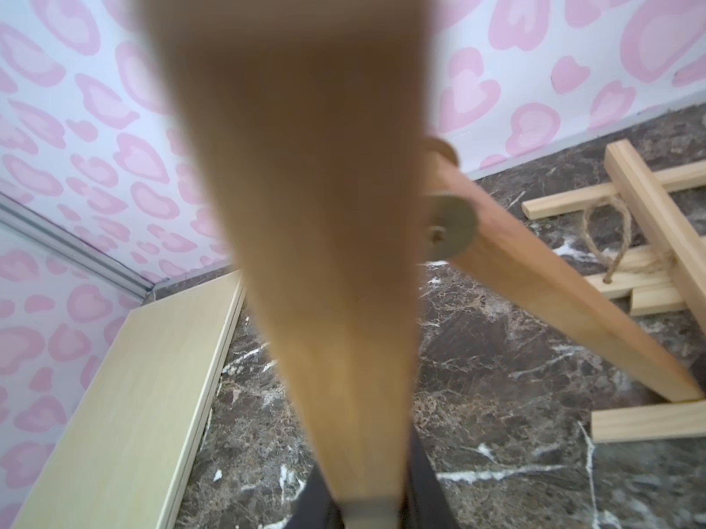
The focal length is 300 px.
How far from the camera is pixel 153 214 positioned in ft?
1.71

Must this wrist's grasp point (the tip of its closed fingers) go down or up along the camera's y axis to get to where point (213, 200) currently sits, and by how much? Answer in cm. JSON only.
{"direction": "up", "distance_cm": 5.7}

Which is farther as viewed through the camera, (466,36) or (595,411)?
(466,36)

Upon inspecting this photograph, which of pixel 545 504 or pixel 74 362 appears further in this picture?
pixel 74 362

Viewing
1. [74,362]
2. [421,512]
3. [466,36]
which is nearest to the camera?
[421,512]

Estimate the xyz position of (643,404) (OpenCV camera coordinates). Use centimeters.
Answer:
(18.2, 8.2, 17.5)

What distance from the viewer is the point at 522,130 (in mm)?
337

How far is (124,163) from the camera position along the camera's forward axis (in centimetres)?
44.9

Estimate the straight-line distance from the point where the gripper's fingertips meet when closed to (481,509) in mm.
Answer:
158

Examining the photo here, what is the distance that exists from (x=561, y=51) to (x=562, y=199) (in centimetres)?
14.0

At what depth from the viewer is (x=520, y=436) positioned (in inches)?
7.82

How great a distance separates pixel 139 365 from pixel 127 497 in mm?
176

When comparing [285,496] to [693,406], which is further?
[285,496]

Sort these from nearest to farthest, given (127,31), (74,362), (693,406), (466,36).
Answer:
(693,406)
(466,36)
(127,31)
(74,362)

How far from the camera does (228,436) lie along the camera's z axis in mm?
329

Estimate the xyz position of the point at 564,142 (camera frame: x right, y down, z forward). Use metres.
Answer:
(0.237, -0.127, 0.319)

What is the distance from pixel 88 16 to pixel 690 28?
0.58 metres

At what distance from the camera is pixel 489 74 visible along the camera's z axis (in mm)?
302

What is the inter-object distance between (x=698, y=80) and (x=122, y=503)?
2.414 ft

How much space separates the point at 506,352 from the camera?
0.23 meters

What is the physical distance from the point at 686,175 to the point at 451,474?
281 mm

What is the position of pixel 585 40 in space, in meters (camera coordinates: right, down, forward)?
(0.221, -0.198, 0.269)

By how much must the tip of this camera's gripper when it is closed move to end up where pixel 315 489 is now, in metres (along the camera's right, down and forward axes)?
(-0.014, -0.005, -0.029)

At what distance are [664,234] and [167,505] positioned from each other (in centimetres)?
48.2

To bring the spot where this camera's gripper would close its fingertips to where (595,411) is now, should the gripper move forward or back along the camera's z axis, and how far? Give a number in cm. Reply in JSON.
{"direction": "forward", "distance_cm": 7.7}

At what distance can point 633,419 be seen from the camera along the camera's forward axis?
0.16 meters

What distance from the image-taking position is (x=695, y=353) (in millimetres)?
175
